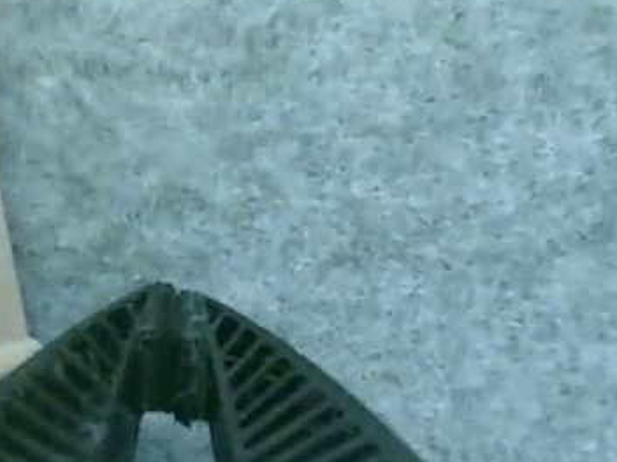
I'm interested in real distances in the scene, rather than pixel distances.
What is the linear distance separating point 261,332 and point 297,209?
0.100ft

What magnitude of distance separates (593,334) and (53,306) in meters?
0.09

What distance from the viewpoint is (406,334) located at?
13.8 cm

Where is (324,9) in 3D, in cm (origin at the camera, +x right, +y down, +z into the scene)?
(0.3, -4.0, 14.1)

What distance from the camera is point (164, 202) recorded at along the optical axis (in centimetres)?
13.7

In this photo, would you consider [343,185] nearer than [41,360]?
No

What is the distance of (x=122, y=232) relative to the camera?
13.6 cm

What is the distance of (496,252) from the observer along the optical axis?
0.14m

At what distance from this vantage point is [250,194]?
138 mm

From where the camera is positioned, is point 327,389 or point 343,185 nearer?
point 327,389

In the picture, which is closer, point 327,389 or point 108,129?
point 327,389

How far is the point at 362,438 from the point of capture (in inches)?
3.84

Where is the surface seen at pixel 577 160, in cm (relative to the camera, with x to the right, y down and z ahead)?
(4.6, -1.2, 14.3)

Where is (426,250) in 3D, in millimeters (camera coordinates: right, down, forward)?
(20, 3, 140)

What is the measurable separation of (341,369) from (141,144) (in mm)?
52

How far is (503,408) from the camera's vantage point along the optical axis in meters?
0.14

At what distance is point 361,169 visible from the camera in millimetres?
140

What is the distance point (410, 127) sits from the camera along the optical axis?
0.14 meters

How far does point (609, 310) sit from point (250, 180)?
0.210 ft

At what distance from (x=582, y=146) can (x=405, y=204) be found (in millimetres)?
33
